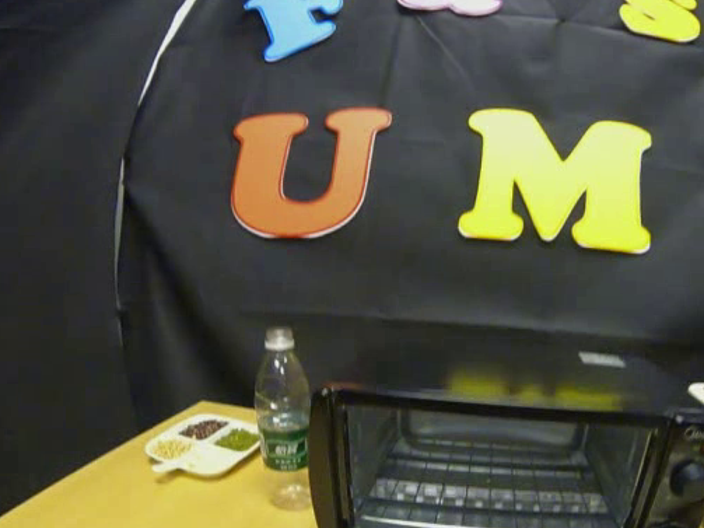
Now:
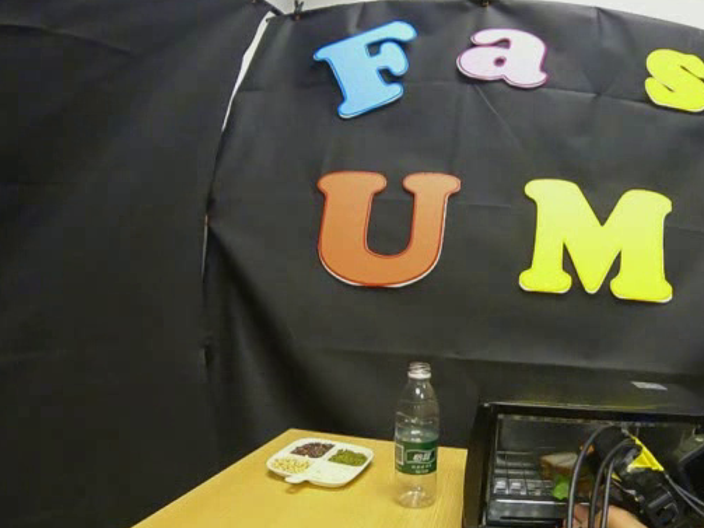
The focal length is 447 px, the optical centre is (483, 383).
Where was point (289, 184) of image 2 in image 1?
[206, 134]
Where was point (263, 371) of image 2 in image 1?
[179, 338]
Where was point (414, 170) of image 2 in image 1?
[341, 107]
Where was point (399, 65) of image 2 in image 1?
[333, 3]
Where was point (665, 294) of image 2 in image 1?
[641, 243]
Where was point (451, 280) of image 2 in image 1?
[378, 227]
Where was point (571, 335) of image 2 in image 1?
[523, 291]
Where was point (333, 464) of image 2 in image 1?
[217, 448]
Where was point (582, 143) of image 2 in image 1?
[542, 71]
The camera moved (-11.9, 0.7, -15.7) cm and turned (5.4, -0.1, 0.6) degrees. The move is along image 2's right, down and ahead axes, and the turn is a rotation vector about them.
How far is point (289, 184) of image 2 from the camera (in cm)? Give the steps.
In image 1: (206, 134)
Lens distortion: too large to triangulate
Estimated depth ≈ 82.2 cm
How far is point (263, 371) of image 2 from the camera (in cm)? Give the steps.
In image 1: (179, 338)
Lens distortion: too large to triangulate
Estimated depth ≈ 89.4 cm
